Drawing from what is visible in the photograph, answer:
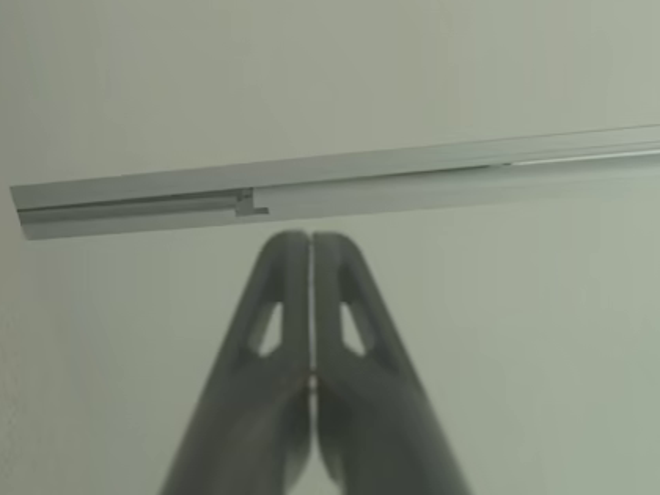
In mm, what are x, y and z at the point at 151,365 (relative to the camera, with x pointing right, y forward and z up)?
(-202, 880, -134)

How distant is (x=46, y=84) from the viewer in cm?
70.7

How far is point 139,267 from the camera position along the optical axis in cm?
81.9

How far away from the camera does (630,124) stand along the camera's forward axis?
769mm

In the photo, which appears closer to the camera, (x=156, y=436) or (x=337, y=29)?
(x=337, y=29)

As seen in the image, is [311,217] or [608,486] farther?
[608,486]

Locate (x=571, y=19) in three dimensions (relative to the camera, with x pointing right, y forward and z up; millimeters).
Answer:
(228, 710, 215)

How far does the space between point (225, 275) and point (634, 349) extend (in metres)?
0.49

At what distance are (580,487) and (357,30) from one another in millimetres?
678

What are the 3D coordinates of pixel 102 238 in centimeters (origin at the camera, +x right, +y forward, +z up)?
(-23.7, 80.0, 1.0)

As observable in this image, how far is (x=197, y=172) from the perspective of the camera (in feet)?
2.51

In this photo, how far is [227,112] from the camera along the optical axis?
2.405ft

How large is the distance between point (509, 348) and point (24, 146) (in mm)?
576

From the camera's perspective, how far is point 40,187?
2.501 feet

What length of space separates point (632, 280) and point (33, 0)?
2.255ft

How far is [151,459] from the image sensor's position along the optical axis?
3.082 feet

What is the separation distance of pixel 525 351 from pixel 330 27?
449 mm

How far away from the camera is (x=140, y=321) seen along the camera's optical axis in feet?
2.79

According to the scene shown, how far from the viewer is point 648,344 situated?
91.2 cm

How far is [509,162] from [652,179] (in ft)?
0.52

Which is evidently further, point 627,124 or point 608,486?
point 608,486
